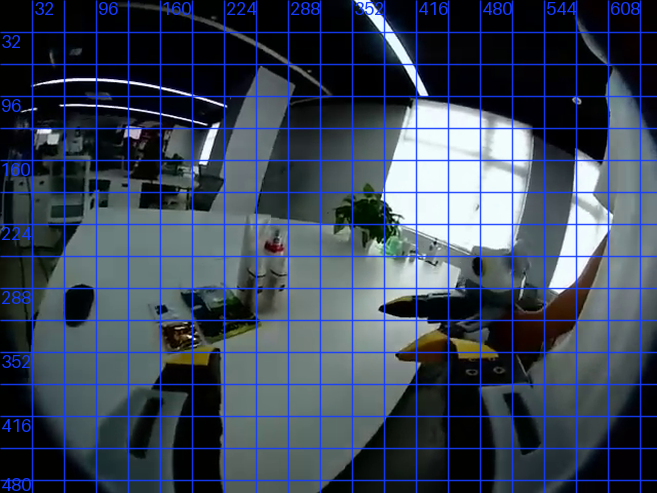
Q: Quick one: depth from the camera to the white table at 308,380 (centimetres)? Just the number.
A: 27.6
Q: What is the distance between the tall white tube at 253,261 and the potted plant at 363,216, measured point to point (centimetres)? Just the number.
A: 90.5
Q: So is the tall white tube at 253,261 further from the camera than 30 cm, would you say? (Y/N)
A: Y
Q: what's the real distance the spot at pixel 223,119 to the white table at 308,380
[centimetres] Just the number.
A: 356.8
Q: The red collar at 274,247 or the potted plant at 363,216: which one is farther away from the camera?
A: potted plant
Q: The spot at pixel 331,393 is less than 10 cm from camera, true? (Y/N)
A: N
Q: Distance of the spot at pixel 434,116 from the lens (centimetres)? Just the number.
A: 223.3
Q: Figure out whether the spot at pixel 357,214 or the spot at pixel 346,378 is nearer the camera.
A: spot at pixel 346,378
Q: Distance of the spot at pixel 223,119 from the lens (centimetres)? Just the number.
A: 260.8
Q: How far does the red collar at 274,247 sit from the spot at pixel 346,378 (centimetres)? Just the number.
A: 28.0
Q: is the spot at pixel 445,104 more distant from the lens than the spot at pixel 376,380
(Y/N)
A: Y
